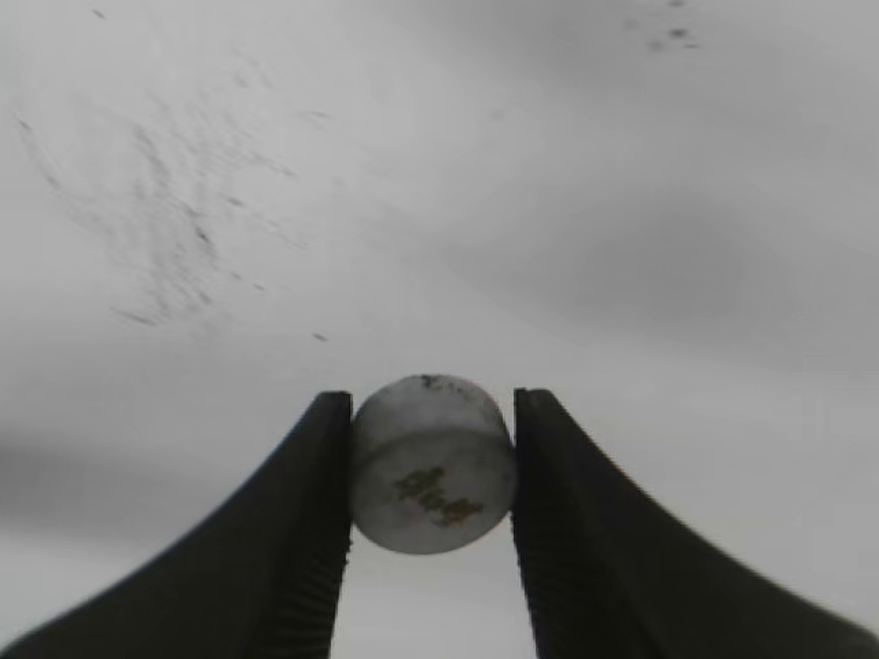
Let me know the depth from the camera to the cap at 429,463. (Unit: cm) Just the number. 10.4
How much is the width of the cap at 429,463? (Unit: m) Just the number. 0.026
